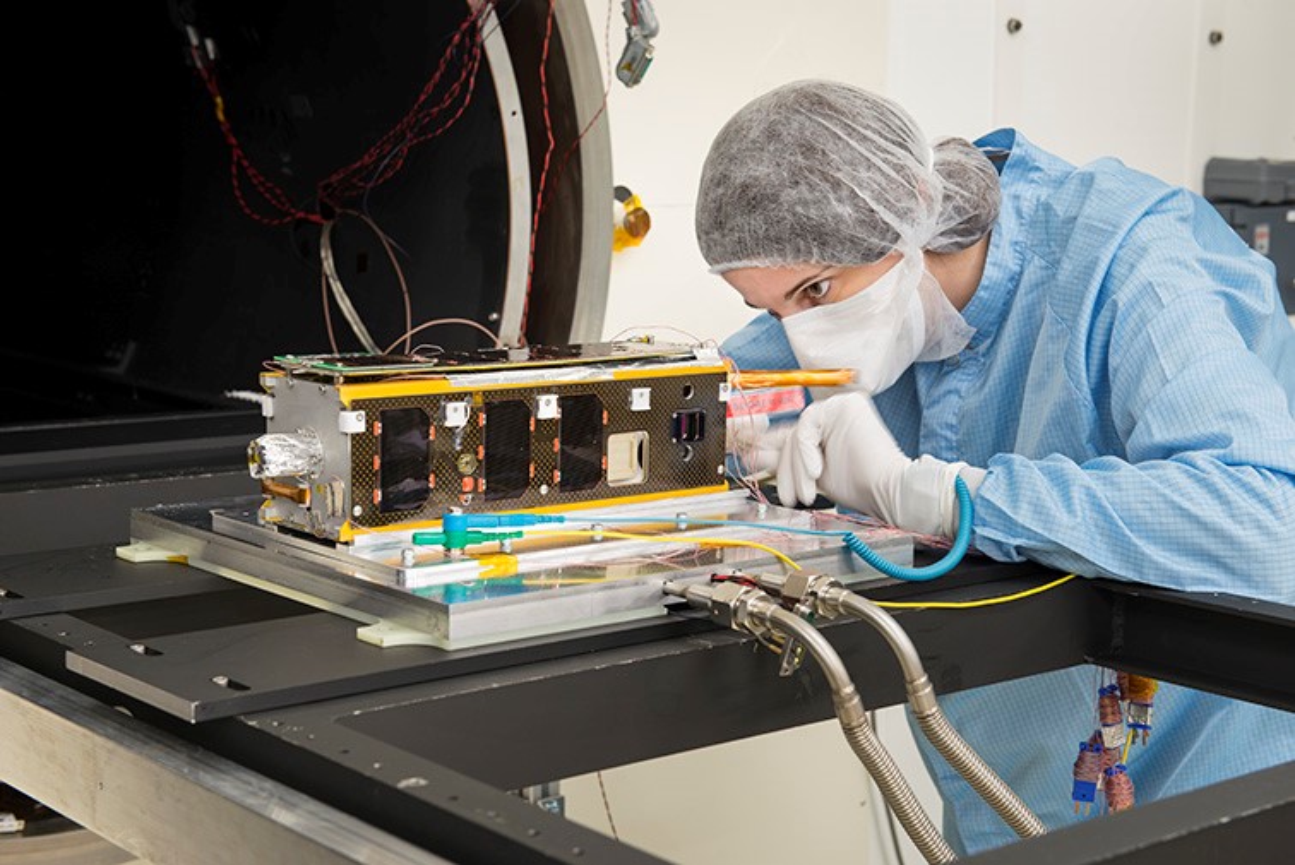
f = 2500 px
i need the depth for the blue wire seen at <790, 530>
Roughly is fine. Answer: 73 inches or so.
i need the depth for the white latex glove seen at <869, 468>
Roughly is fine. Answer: 78 inches or so.
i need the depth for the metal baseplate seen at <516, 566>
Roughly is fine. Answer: 68 inches or so.
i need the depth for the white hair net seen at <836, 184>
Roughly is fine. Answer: 78 inches or so.
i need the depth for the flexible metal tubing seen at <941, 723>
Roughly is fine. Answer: 65 inches or so.
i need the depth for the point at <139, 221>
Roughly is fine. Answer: 106 inches or so.
